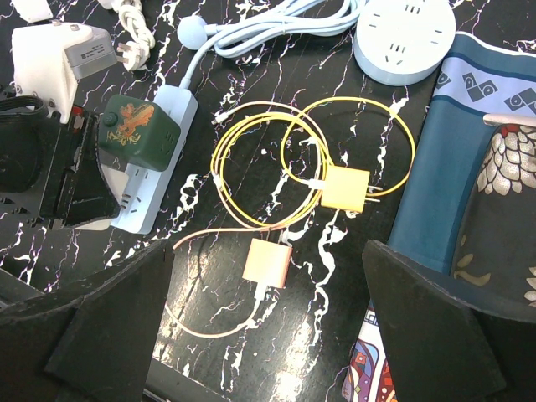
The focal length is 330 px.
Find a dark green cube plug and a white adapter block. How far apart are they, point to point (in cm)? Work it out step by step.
Dark green cube plug: at (138, 133), depth ≈ 30.8 cm
White adapter block: at (404, 37), depth ≈ 34.1 cm
Gap in the image plane ≈ 28.7 cm
Depth gap = 34.1 − 30.8 = 3.3 cm
Total distance = √(gap in the image plane² + depth gap²) = √(28.7² + 3.3²) = 28.9 cm
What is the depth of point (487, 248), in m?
0.307
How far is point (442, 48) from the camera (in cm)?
33.4
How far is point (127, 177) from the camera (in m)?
0.339
